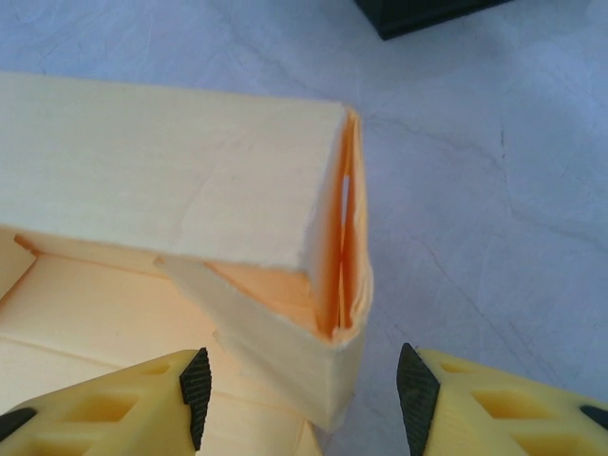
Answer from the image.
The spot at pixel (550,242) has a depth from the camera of 16 centimeters.
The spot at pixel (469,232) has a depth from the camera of 16 centimeters.
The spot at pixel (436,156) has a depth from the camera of 18 centimeters.
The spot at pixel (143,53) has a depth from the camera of 24 centimeters.
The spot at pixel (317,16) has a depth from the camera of 24 centimeters.
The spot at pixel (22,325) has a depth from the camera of 16 centimeters.
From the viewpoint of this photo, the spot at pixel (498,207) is 17 centimeters away.
